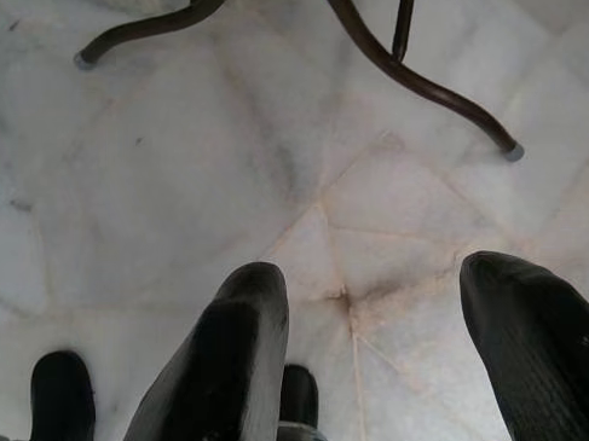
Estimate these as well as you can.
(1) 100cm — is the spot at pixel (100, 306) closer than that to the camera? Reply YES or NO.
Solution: YES
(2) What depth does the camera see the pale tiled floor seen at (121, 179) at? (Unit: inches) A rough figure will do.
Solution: Its depth is about 27in.
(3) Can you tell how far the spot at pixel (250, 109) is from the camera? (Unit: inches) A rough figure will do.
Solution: Roughly 28in.
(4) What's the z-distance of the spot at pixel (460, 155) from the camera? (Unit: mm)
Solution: The depth is 690mm.
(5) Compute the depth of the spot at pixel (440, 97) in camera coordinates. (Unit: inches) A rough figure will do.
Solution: Roughly 23in from the viewpoint.
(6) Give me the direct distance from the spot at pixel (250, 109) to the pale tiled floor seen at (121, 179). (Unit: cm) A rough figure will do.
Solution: I'd say 21cm.
